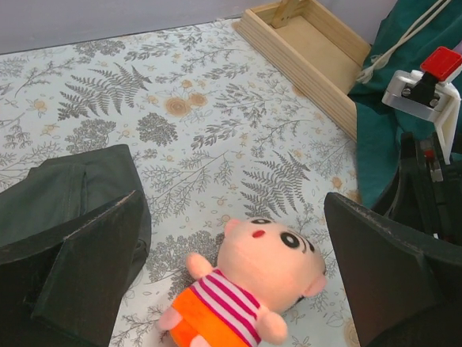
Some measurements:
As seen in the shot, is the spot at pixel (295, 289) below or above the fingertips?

Below

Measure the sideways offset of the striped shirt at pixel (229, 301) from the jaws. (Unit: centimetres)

Left by 0.5 cm

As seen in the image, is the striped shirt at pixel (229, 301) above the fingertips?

No

